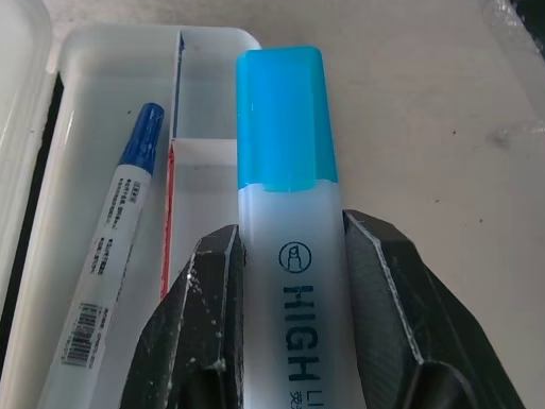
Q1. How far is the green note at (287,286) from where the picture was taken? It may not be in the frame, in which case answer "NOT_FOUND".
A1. NOT_FOUND

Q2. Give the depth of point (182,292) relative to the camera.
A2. 7.1 centimeters

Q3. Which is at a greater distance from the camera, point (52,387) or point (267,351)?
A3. point (52,387)

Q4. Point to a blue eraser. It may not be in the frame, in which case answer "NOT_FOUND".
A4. NOT_FOUND

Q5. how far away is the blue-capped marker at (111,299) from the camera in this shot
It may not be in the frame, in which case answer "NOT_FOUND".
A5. 12.8 centimeters

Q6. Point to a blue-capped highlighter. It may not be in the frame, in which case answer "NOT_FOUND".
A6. (279,223)

